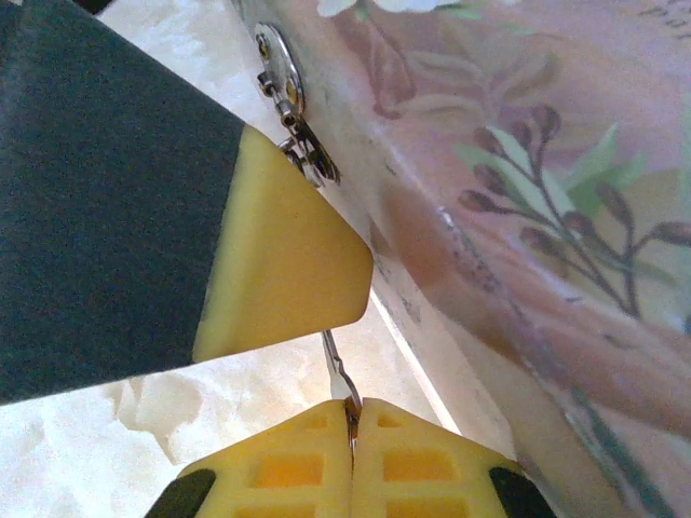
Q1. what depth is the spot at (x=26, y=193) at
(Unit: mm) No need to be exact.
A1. 48 millimeters

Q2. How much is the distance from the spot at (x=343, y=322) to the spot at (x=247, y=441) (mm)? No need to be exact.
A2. 27 millimeters

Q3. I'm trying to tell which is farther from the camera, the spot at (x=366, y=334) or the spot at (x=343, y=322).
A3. The spot at (x=366, y=334)

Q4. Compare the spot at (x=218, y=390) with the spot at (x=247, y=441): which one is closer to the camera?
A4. The spot at (x=247, y=441)

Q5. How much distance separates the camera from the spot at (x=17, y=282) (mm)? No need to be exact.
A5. 48 millimeters

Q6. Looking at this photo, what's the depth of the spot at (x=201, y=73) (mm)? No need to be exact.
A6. 253 millimeters

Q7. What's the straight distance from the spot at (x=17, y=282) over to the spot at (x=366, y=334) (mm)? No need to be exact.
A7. 121 millimeters

